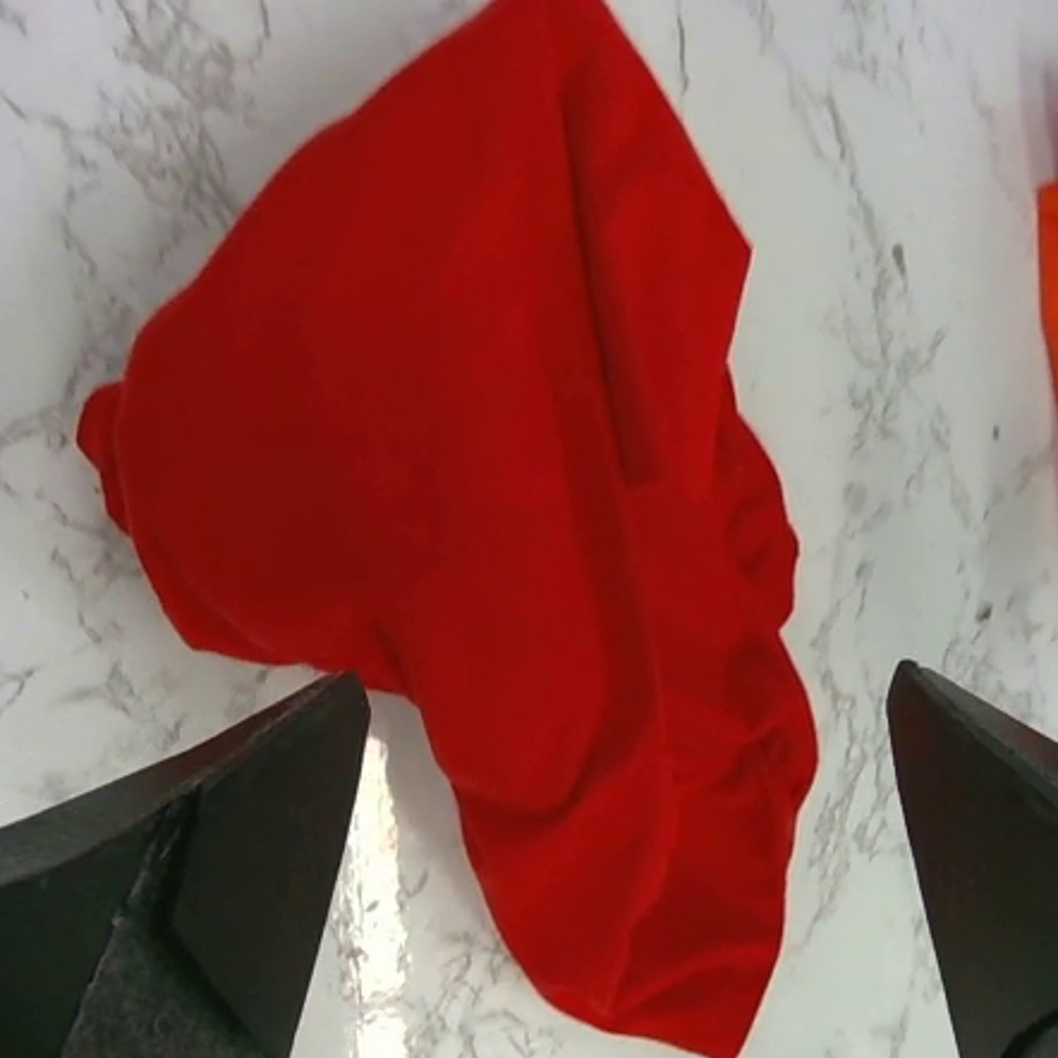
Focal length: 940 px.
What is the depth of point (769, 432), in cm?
36.5
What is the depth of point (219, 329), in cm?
21.1
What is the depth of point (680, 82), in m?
0.341
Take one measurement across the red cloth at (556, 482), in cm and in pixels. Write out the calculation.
True size ~ 23.6 cm
Endpoints: (263, 191), (812, 736)
Size in the image = sqrt((812 - 263)**2 + (736 - 191)**2) = 774 px
